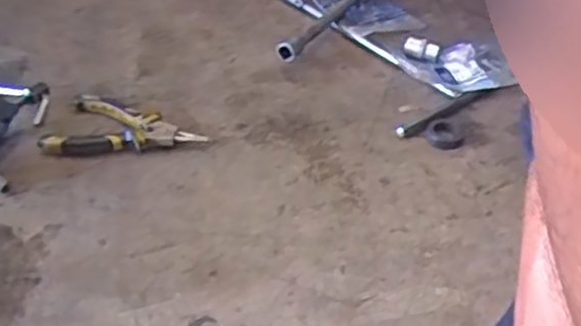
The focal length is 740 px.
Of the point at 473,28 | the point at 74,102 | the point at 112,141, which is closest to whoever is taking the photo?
the point at 112,141

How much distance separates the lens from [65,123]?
772 millimetres

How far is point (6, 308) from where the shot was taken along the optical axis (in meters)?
0.567

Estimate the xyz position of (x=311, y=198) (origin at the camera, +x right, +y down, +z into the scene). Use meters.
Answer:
(0.019, 0.032, 0.669)

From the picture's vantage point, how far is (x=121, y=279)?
591 millimetres

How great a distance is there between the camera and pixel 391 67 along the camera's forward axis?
85.0 centimetres

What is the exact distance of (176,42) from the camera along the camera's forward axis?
0.901m

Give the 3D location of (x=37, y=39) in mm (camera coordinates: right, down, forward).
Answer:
(-307, -150, 916)

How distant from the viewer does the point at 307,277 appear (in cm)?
59.0

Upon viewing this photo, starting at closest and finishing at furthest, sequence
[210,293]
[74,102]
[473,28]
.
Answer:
[210,293] < [74,102] < [473,28]

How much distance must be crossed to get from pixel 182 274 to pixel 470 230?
0.246 m

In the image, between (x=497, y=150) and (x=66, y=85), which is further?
(x=66, y=85)

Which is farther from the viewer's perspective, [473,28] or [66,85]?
[473,28]

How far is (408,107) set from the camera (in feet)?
2.583

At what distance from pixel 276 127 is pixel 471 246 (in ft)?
0.789

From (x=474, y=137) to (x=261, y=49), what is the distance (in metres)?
0.280

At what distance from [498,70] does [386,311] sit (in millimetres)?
371

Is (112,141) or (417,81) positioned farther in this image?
(417,81)

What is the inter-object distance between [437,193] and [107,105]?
34.4cm

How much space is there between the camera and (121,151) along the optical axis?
713 millimetres

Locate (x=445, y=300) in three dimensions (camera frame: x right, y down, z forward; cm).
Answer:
(12.2, 10.7, 57.6)

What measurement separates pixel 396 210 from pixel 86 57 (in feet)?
1.434

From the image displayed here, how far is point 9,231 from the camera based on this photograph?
635 millimetres
